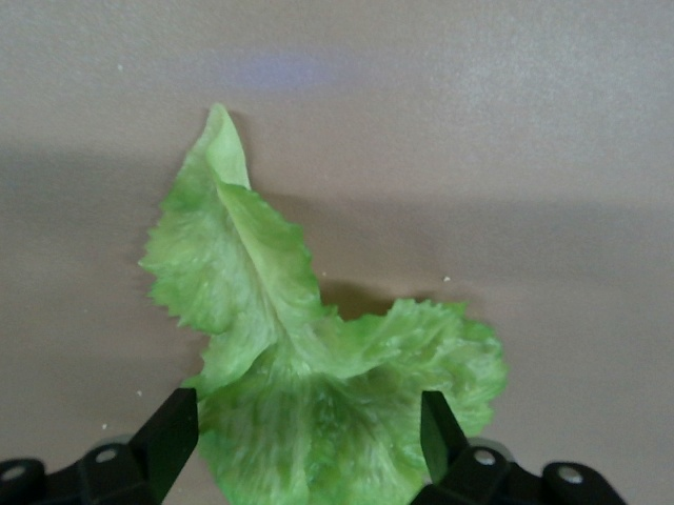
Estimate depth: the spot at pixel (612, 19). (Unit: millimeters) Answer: The depth of the spot at pixel (612, 19) is 130 millimeters.
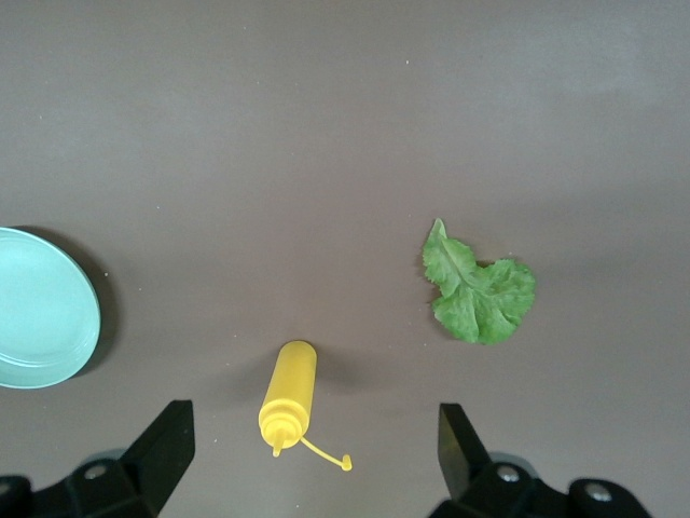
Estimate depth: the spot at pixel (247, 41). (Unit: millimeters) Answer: The depth of the spot at pixel (247, 41) is 429 millimeters.
